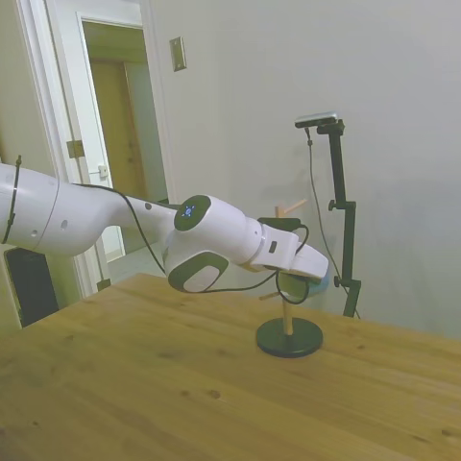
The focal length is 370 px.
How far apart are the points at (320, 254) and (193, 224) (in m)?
0.230
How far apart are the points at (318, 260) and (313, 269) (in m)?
0.018
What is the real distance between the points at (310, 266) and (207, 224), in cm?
19.4
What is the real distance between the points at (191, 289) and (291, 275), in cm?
28.2
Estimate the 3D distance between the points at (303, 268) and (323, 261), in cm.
4.6
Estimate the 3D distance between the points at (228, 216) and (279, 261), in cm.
11.6
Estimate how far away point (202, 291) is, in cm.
57.1
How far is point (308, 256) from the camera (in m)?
0.622
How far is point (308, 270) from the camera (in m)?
0.621
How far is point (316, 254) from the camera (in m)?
0.629
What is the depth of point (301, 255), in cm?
62.0
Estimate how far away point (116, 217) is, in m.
0.509
